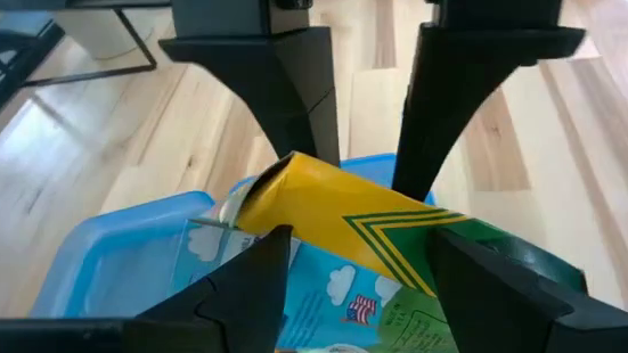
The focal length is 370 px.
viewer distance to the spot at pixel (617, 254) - 8.3 in
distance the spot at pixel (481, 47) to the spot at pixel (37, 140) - 19.1 in
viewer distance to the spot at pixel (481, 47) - 2.8 in
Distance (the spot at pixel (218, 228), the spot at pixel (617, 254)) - 9.4 in
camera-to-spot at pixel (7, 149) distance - 16.4 in
